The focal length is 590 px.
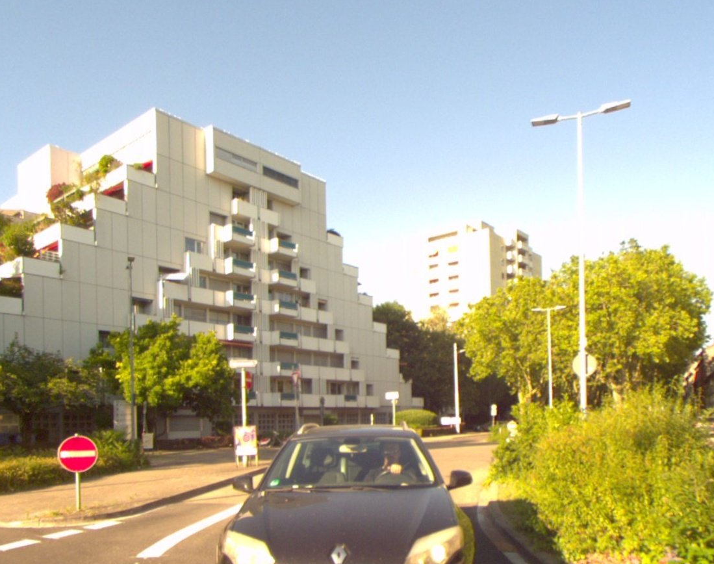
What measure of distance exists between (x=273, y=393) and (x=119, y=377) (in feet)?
60.1

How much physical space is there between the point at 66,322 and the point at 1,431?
8294mm

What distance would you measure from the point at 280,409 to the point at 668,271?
3367 cm

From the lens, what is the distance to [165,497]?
37.6ft

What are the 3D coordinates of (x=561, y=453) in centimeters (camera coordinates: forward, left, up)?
(596, -216, -180)

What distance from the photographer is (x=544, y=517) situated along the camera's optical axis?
555 cm

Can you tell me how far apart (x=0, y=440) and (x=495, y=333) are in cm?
3656

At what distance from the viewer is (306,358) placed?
57.9 m

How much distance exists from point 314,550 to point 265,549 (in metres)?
0.32

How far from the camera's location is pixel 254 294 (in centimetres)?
5308

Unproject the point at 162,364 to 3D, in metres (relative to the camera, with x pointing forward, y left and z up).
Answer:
(35.45, 11.64, -5.02)

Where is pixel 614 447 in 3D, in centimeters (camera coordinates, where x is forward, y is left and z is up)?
(591, -271, -171)

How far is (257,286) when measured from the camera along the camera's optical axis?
53.6m

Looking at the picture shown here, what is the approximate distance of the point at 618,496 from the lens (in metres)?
5.05

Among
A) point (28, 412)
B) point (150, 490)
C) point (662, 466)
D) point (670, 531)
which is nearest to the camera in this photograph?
point (670, 531)

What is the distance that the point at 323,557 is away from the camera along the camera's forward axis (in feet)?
10.9

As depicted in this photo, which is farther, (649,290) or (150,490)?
(649,290)

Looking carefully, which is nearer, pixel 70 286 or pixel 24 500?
pixel 24 500

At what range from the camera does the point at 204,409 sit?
4276 cm

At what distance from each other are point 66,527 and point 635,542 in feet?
25.4

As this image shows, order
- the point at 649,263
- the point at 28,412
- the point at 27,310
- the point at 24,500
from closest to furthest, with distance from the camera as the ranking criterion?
the point at 24,500
the point at 28,412
the point at 27,310
the point at 649,263

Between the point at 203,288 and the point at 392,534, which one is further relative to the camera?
the point at 203,288

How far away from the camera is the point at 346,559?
3.30 metres
